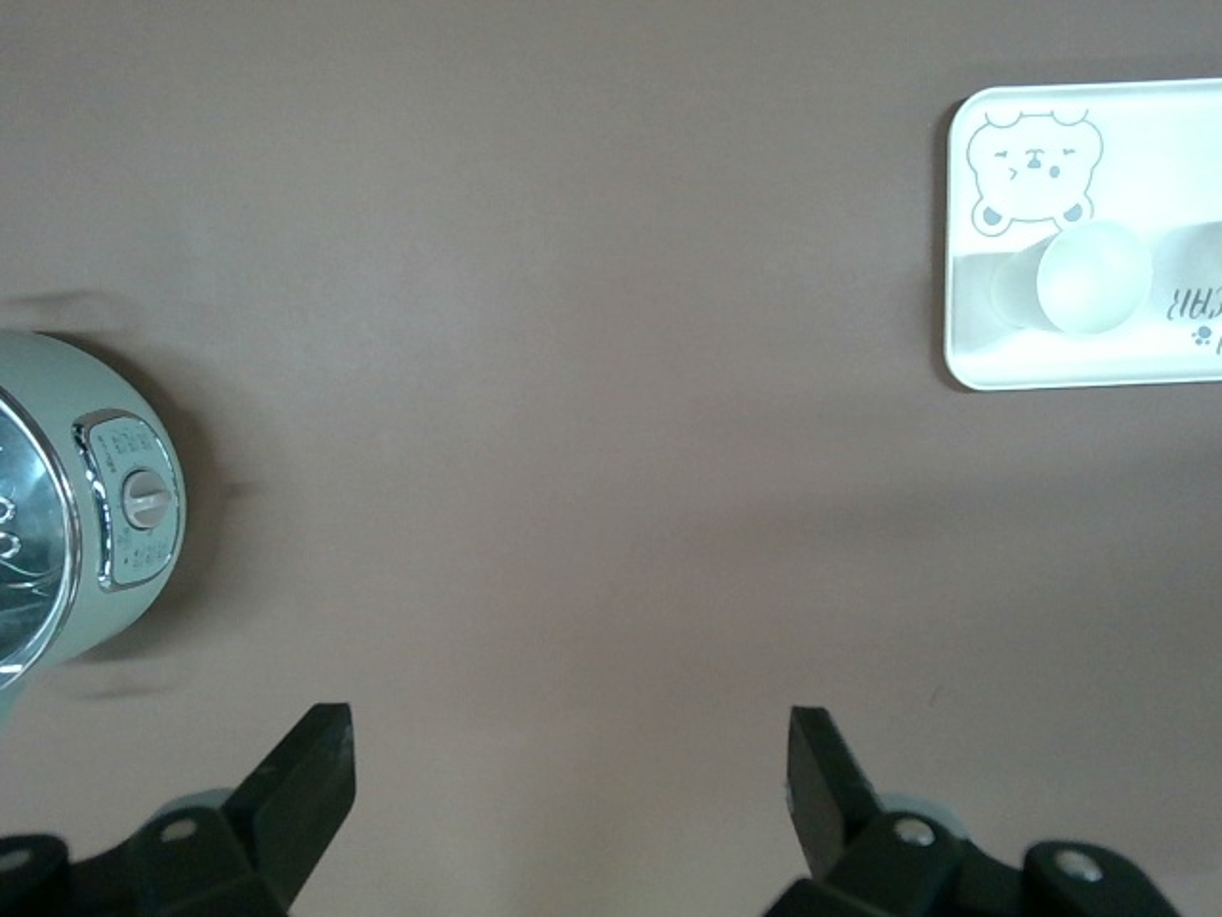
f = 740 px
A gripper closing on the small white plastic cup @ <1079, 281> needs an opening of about 0.069 metres.
